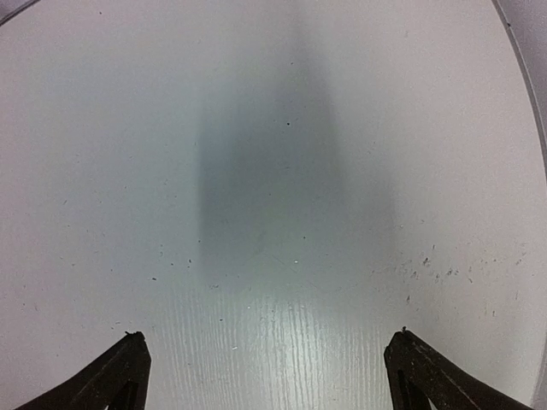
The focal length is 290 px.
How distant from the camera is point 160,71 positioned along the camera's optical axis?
0.246 metres

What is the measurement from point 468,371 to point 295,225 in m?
0.222

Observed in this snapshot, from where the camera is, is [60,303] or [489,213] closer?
[489,213]

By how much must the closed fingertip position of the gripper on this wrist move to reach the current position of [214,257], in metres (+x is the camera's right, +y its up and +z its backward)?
(-0.044, 0.010, -0.137)

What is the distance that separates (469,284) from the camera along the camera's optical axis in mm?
208

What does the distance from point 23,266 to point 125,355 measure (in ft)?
0.969

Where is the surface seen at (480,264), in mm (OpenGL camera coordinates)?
(186, -51, -208)

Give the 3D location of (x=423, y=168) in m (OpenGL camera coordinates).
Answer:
(0.128, 0.030, -0.218)

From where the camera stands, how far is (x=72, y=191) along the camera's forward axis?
0.816ft

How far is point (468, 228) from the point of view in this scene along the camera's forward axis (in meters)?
0.211

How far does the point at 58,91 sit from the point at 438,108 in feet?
1.288

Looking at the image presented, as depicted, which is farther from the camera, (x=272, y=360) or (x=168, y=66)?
(x=168, y=66)

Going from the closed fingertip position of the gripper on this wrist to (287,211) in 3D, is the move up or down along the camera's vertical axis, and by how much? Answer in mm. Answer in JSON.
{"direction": "up", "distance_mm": 47}

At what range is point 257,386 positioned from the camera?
22.2 centimetres

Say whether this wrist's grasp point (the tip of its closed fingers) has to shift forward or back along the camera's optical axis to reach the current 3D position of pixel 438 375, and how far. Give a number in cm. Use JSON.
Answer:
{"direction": "back", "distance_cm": 2.9}

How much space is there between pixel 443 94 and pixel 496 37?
123 millimetres

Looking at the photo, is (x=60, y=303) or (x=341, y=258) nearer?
(x=341, y=258)

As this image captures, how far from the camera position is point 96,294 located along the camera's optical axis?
0.788 feet

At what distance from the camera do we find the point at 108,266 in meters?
0.240

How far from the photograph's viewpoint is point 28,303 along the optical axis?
0.250 metres

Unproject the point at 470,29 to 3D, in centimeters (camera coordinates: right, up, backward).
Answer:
(21.2, 18.4, -21.8)

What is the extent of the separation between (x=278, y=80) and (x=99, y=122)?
17.6 cm

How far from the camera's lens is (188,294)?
0.231 meters

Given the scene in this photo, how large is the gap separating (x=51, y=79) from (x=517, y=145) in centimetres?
50.8

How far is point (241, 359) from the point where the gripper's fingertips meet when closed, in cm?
15.4
